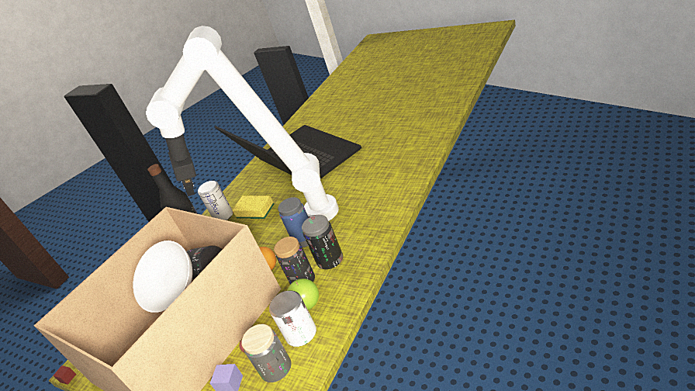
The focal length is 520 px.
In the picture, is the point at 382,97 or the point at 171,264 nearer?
the point at 171,264

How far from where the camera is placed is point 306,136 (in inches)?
74.25

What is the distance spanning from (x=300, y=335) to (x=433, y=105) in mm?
1012

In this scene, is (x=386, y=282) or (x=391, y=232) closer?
(x=391, y=232)

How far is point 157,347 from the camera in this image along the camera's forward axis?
1.025m

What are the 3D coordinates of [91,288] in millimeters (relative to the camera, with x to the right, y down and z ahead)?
(-598, 216, 1210)

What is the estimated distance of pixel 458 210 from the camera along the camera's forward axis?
8.839 feet

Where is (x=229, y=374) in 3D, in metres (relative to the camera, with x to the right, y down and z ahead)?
(-0.247, 0.376, 1.090)

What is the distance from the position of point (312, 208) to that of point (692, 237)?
168.3cm

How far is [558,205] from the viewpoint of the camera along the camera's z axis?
2.514 m

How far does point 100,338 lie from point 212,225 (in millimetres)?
377

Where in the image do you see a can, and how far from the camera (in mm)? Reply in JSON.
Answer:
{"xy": [292, 318], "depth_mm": 1096}

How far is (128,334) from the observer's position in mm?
1307

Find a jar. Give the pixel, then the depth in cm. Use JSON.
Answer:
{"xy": [293, 260], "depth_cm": 122.7}

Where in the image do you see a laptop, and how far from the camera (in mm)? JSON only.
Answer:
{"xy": [309, 143], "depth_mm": 1837}

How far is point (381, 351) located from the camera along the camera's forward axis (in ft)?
7.045

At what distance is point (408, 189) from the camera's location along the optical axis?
1.485 meters

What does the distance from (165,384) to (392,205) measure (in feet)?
2.377

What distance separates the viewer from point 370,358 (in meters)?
2.136

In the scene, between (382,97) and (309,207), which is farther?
(382,97)
